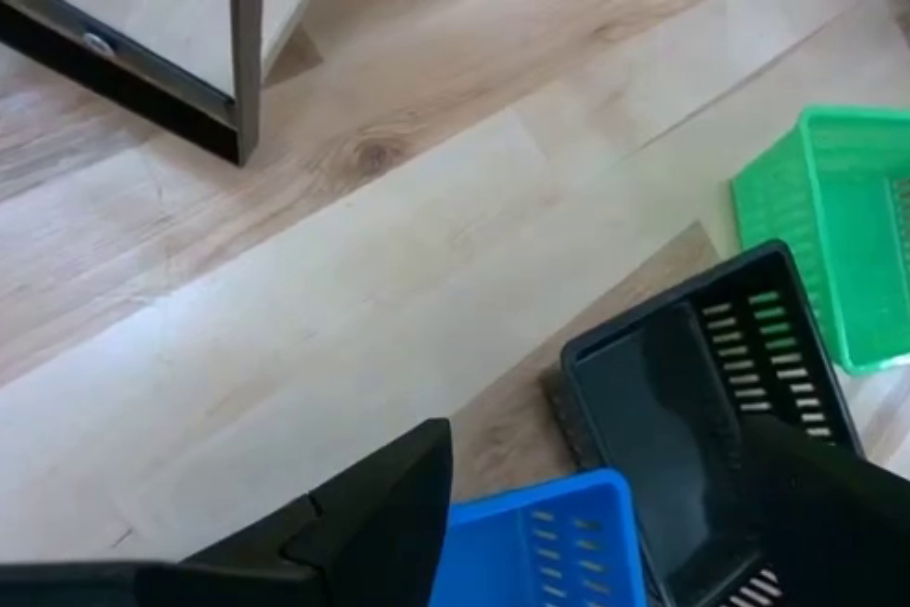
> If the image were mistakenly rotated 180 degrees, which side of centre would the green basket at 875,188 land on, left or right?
left
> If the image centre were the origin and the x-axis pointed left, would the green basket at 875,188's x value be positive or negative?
negative
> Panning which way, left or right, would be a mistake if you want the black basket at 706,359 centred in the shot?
left
